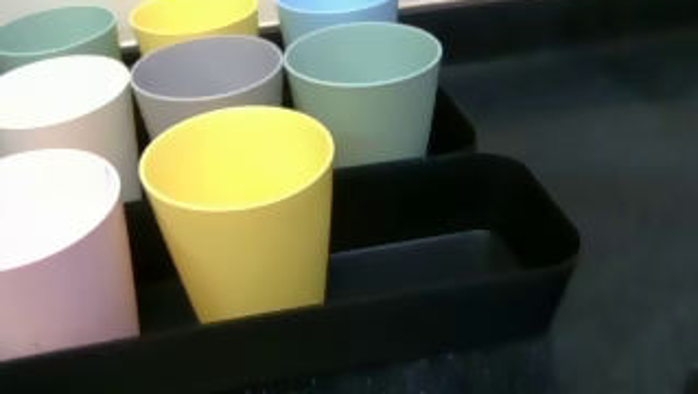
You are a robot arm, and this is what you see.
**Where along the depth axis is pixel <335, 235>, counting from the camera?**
Its depth is about 14.0in.

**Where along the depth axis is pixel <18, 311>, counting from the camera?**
Its depth is about 9.4in.

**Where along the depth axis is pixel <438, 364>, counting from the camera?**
Its depth is about 11.9in.

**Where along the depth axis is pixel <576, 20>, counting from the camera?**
Its depth is about 22.0in.

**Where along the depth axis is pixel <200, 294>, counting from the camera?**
Its depth is about 10.9in.

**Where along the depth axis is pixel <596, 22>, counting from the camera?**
Its depth is about 22.2in.

